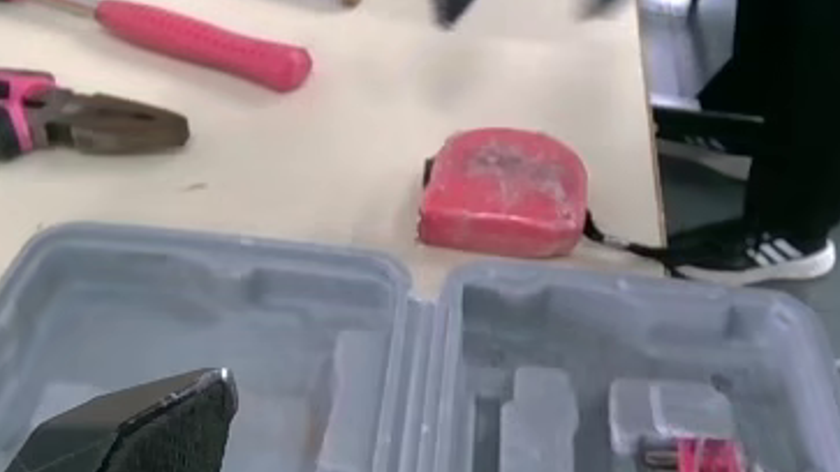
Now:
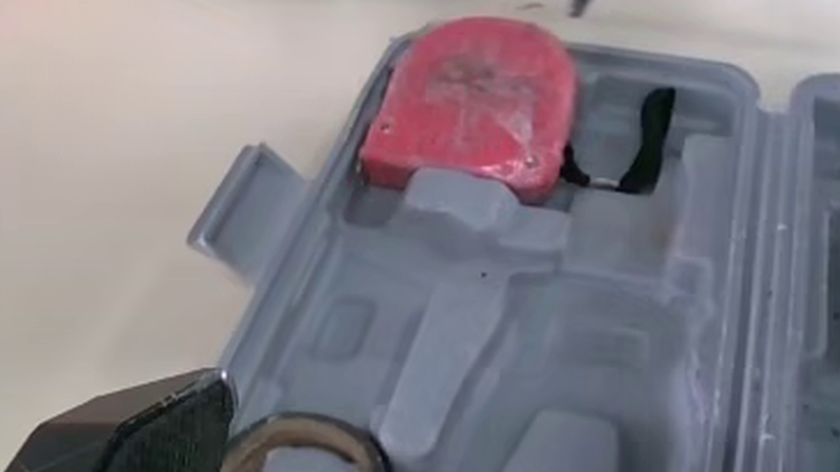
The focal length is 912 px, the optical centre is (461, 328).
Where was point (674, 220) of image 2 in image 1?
[323, 425]
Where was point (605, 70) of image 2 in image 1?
[258, 262]
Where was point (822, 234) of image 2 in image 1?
[468, 430]
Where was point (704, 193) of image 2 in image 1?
[353, 393]
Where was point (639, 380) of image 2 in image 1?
out of view
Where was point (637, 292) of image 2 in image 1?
out of view
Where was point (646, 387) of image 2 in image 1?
out of view
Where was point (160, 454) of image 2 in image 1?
on the gripper
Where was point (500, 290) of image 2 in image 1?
out of view
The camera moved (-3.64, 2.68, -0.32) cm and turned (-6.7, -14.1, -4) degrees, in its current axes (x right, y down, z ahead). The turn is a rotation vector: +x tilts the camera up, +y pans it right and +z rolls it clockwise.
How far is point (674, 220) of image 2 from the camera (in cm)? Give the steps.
Same point in image 1: (323, 425)
Lens distortion: small
Corrected for the turn = (323, 425) rotated by (6.7, 14.1, 4) degrees = (546, 315)
Parallax in x = 546 − 674 = -128 px
Pixels from centre = 546 − 461 = 85 px
Depth = (focal length × move right − pixels from centre × move ahead) ÷ parallax = (912 × (-3.64) − 85 × (-0.32)) ÷ (-128) = (-3319.68 − (-27.2)) ÷ (-128) = -3292.48 ÷ (-128) = 25.7 cm
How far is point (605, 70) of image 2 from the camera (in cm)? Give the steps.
Same point in image 1: (258, 262)
Lens distortion: small
Corrected for the turn = (258, 262) rotated by (6.7, 14.1, 4) degrees = (493, 150)
Parallax in x = 493 − 605 = -112 px
Pixels from centre = 493 − 461 = 32 px
Depth = (focal length × move right − pixels from centre × move ahead) ÷ parallax = (912 × (-3.64) − 32 × (-0.32)) ÷ (-112) = (-3319.68 − (-10.24)) ÷ (-112) = -3309.44 ÷ (-112) = 29.5 cm
